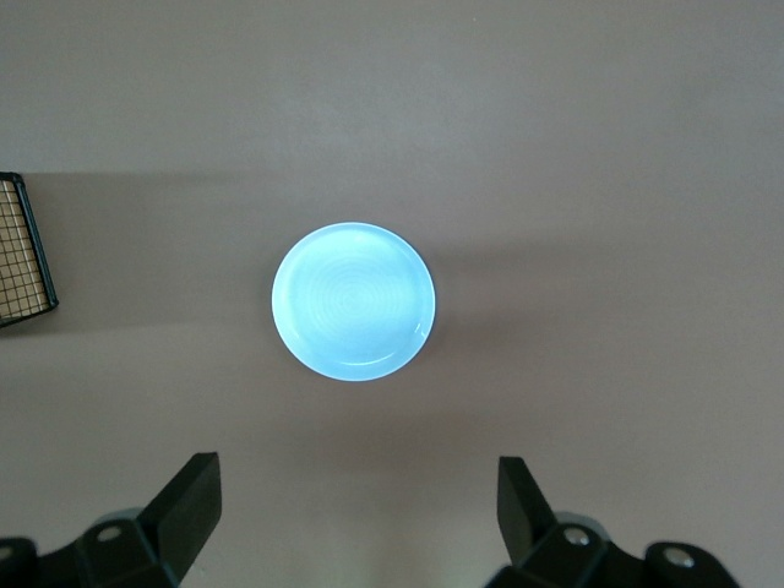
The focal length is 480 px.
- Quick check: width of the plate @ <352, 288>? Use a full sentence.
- Side to side, the width of the plate @ <352, 288> is about 0.188 m.
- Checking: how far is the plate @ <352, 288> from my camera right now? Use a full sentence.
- From the viewpoint of this photo, the plate @ <352, 288> is 0.555 m away.
